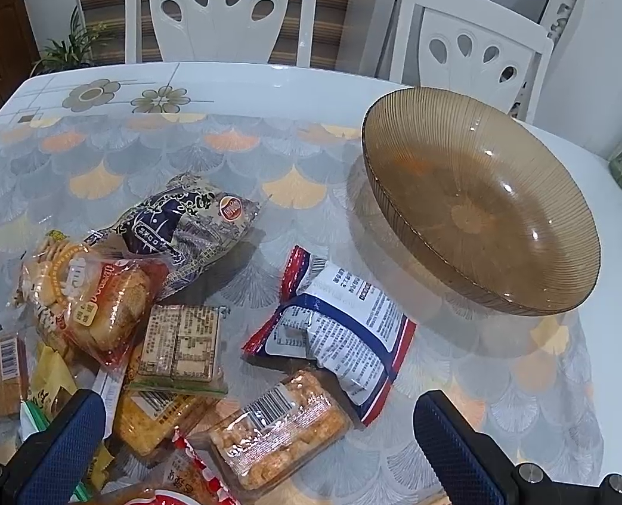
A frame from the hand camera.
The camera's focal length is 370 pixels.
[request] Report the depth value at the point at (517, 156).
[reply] 0.371 metres
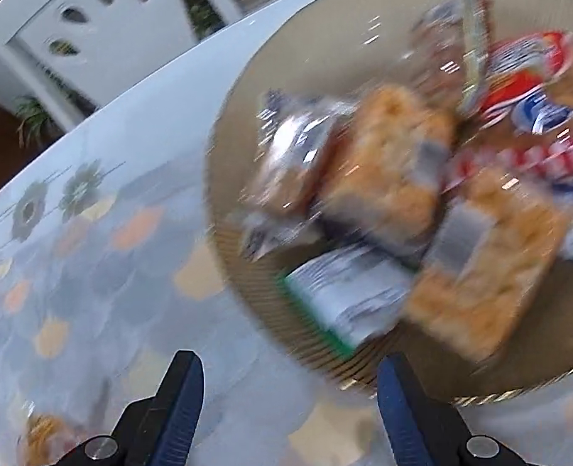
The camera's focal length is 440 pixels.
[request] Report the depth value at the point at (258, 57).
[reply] 0.269 metres
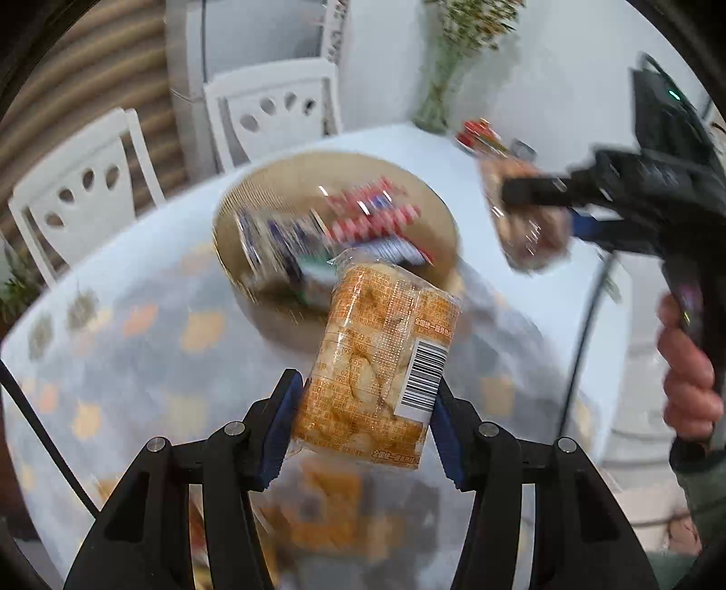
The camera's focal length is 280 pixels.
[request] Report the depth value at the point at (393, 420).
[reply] 0.092 metres
